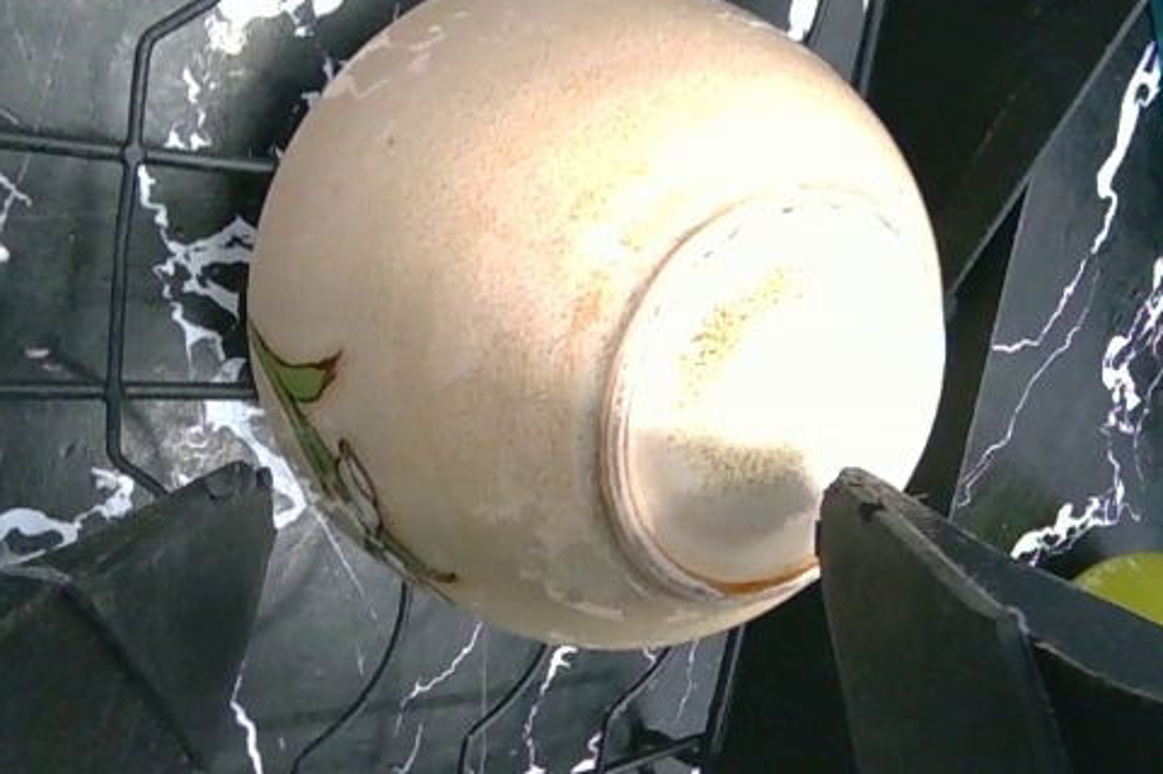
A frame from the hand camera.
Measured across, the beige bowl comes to 9.1 centimeters.
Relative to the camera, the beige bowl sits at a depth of 12.7 centimeters.
